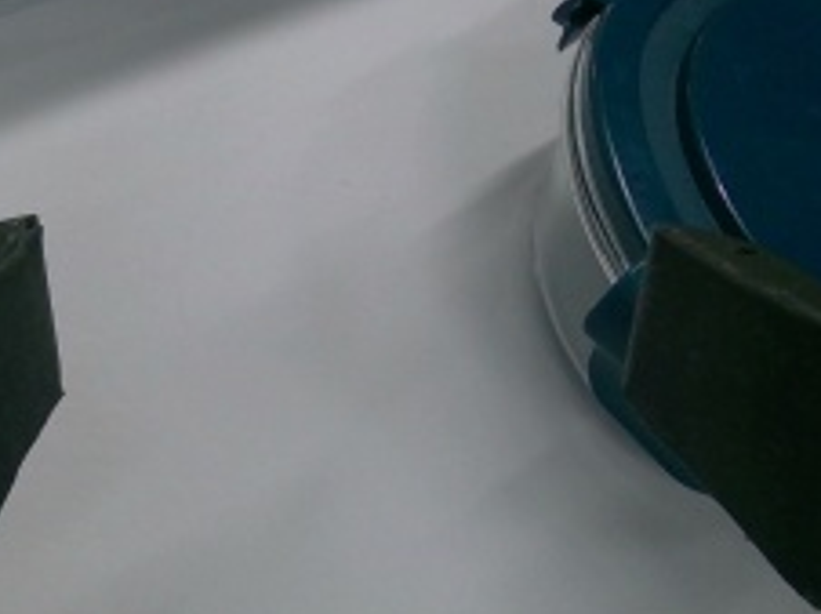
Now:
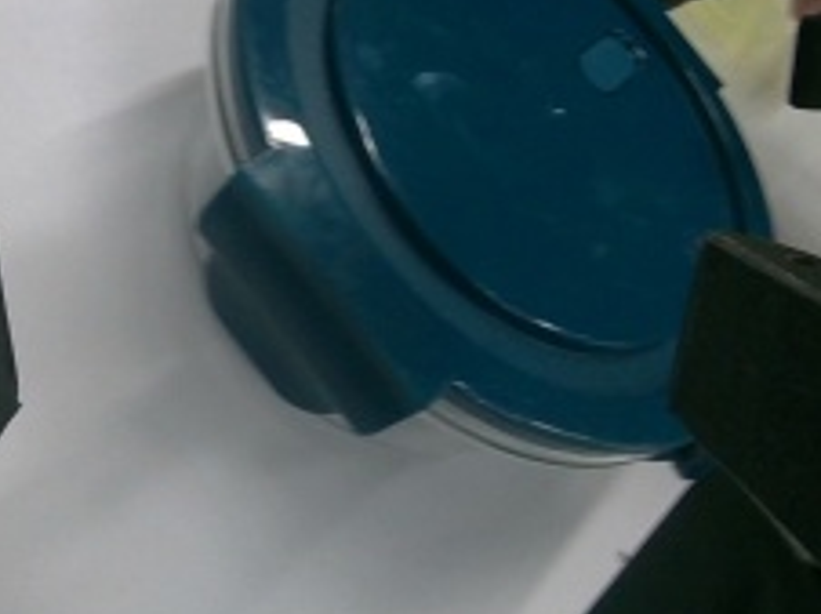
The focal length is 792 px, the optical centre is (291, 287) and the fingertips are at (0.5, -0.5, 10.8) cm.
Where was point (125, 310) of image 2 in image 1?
[492, 398]
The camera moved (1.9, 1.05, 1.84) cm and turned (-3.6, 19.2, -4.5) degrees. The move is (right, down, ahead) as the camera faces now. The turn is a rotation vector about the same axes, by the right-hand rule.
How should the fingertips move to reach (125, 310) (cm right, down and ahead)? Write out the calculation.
Same point in image 1: (492, 398)
Lens distortion: small
Corrected for the turn = (492, 398) rotated by (3.6, -19.2, 4.5) degrees = (215, 350)
Shift in x = 215 - 125 = 90 px
Pixels from centre = 215 - 291 = -76 px
Depth = (focal length * move right - pixels from centre * move ahead) / shift = (792 * 1.9 - (-76) * 1.84) / 90 = (1504.8 - (-139.84)) / 90 = 1644.64 / 90 = 18.3 cm
Right of the camera = (x - centre x) * depth / focal length = (125 - 291) * 18.3 / 792 = -3.8 cm
Down from the camera = (y - centre y) * depth / focal length = (310 - 287) * 18.3 / 792 = 0.5 cm
From the fingertips = (right, down, depth) - fingertips = (-3.8, 0.5, 18.3) - (0.5, -0.5, 10.8) = (-4.3, 1.0, 7.5) cm
If I closed now, would that point be between the fingertips? no
